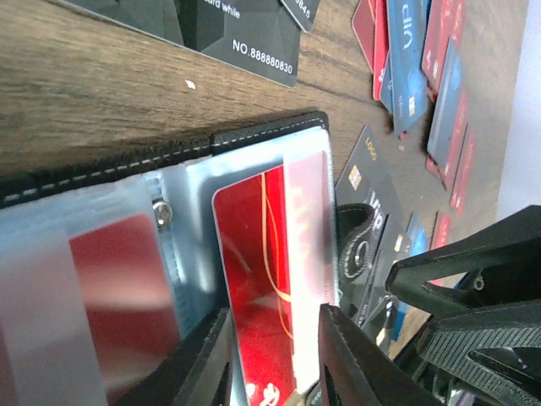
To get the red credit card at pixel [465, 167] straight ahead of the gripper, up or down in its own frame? down
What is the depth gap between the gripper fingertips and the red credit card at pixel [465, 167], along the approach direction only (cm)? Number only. 25.3
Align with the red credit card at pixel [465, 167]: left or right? right
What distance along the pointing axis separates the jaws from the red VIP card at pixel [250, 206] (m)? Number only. 0.014
